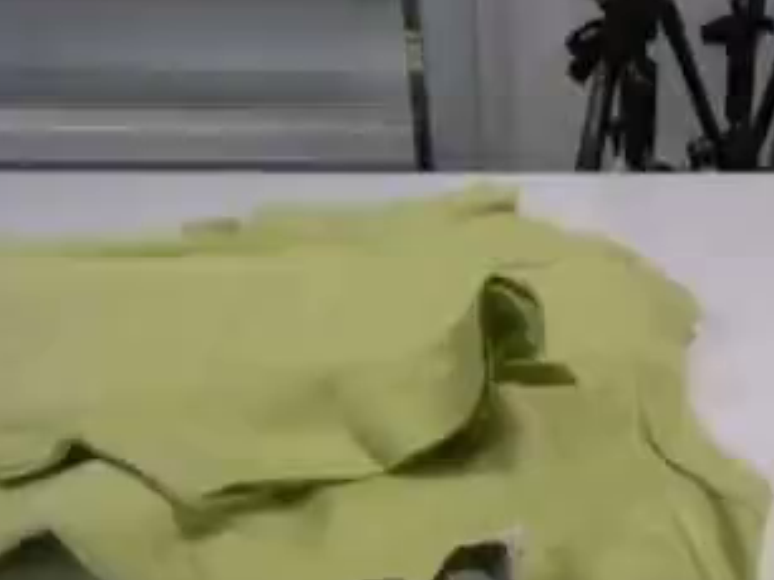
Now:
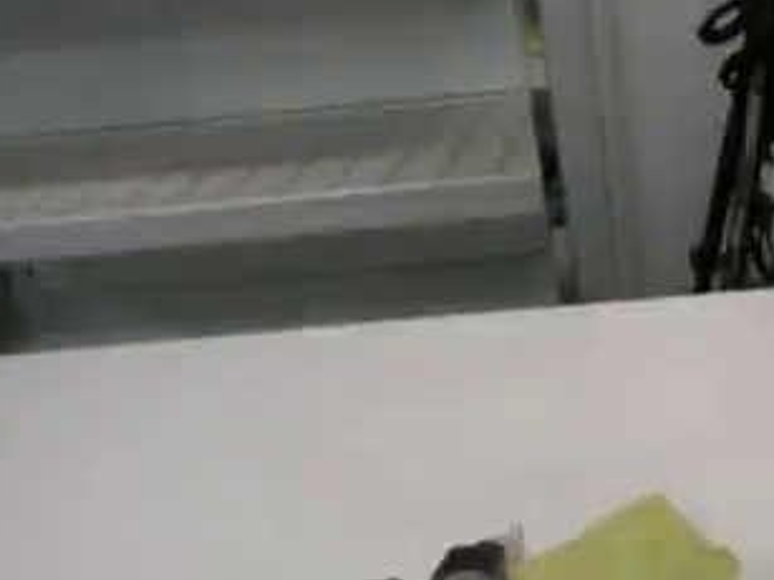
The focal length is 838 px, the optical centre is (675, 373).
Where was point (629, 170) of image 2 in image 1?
[506, 160]
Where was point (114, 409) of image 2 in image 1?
[67, 201]
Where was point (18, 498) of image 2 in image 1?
[2, 233]
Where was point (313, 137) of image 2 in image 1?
[220, 93]
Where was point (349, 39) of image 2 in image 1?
[260, 16]
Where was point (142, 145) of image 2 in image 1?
[56, 85]
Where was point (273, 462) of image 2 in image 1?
[187, 227]
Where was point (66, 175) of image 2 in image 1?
out of view
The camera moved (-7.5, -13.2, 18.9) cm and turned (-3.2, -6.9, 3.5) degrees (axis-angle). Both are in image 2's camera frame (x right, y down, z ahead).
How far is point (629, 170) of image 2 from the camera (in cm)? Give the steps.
Same point in image 1: (506, 160)
Lens distortion: small
Without the rotation = (506, 160) rotated by (3.2, 6.9, -3.5) degrees = (593, 121)
Shift in y = 121 - 170 = -49 px
Pixels from centre = 121 - 373 = -252 px
Depth = (focal length * move down - pixels from centre * move ahead) / shift = (838 * (-13.2) - (-252) * 18.9) / (-49) = (-11061.6 - (-4762.8)) / (-49) = -6298.8 / (-49) = 128.5 cm
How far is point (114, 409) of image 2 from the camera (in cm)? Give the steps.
Same point in image 1: (67, 201)
Lens distortion: too large to triangulate
Depth by eye: about 36.7 cm
